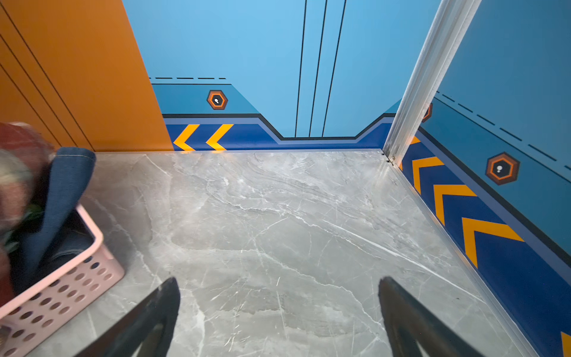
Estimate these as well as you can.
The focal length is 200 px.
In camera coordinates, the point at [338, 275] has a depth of 29.0 cm.
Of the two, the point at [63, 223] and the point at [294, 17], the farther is the point at [294, 17].
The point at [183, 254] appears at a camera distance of 30.7 cm.
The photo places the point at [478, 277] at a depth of 33.5 cm.
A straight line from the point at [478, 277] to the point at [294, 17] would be 53.4 cm long.
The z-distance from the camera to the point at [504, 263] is 30.7 cm.
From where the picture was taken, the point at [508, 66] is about 30.2 cm away.
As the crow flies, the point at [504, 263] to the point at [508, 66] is 28.0 cm.
